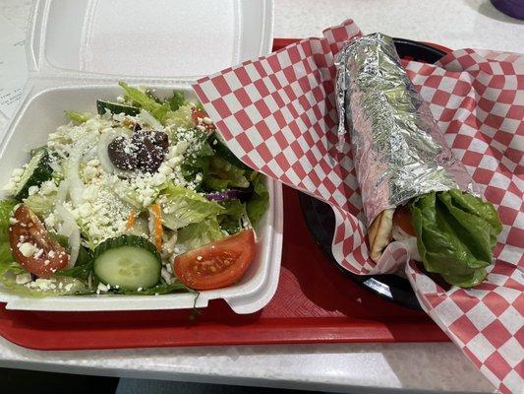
The estimate for the length of the tomato wedge seen at (216, 262) is 6.1 centimeters.
Measured in 3D, the distance from the sliced white onion seen at (69, 232) to the cucumber slice seen at (128, 263) is 6.3 centimeters.
The true width of the lettuce inside wrap seen at (455, 234) is 7.4 centimeters.
The physical width of the tomato wedge seen at (216, 262) comes out to 3.4 centimeters.
